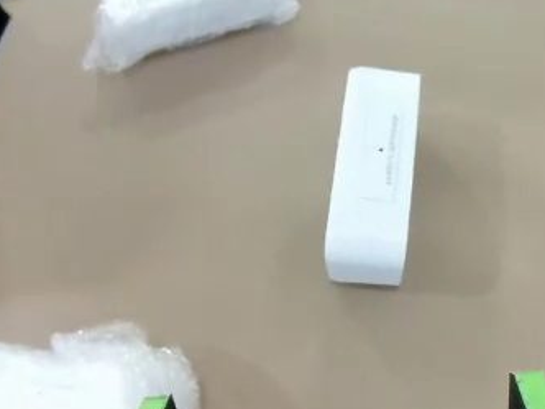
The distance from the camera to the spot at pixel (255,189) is 0.437 m.
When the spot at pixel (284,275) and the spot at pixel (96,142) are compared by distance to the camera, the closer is the spot at pixel (284,275).
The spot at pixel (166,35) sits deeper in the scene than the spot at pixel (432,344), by 0.104 m.
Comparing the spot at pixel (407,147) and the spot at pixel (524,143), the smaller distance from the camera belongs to the spot at pixel (407,147).
